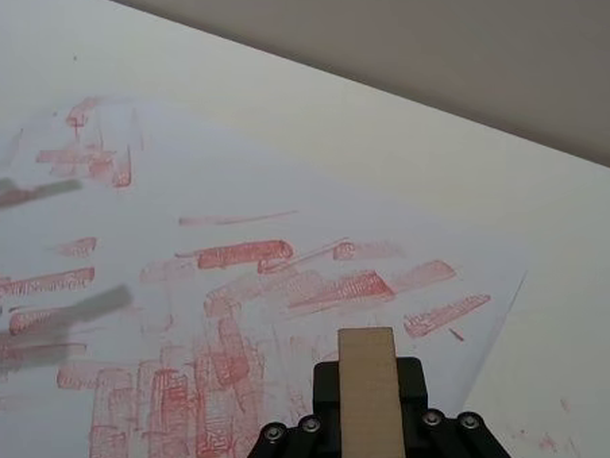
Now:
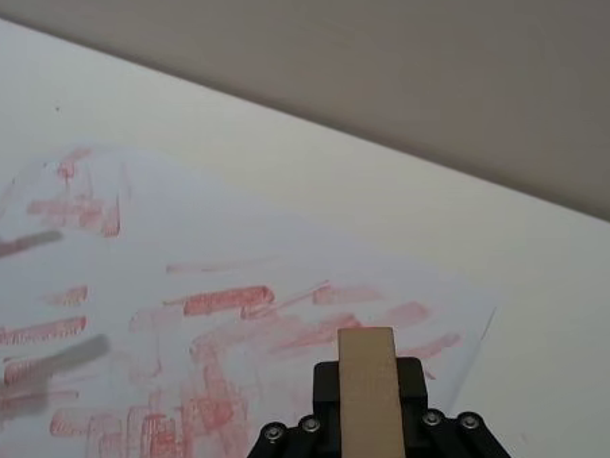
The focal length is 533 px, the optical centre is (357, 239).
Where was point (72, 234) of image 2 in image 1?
[81, 184]
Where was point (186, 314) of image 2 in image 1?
[200, 267]
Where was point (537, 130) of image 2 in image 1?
[573, 83]
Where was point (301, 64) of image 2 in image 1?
[321, 12]
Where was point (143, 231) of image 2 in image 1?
[155, 182]
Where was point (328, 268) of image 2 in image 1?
[349, 223]
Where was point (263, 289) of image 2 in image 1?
[281, 244]
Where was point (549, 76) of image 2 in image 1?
[590, 23]
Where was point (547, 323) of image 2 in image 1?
[582, 285]
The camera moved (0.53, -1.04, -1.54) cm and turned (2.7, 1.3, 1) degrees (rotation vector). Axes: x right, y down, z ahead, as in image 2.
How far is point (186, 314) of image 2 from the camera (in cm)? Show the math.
Same point in image 1: (200, 267)
Lens distortion: small
Without the rotation = (200, 267) rotated by (-2.7, -1.3, -1) degrees = (187, 295)
Shift in y = 295 - 314 = -19 px
Pixels from centre = 295 - 239 = 56 px
Depth = (focal length * move down - pixels from centre * move ahead) / shift = (533 * (-1.04) - 56 * (-1.54)) / (-19) = (-554.32 - (-86.24)) / (-19) = -468.08 / (-19) = 24.6 cm
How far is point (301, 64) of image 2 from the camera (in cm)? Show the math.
Same point in image 1: (321, 12)
Lens distortion: small
Without the rotation = (321, 12) rotated by (-2.7, -1.3, -1) degrees = (306, 41)
Shift in y = 41 - 64 = -23 px
Pixels from centre = 41 - 239 = -198 px
Depth = (focal length * move down - pixels from centre * move ahead) / shift = (533 * (-1.04) - (-198) * (-1.54)) / (-23) = (-554.32 - 304.92) / (-23) = -859.24 / (-23) = 37.4 cm
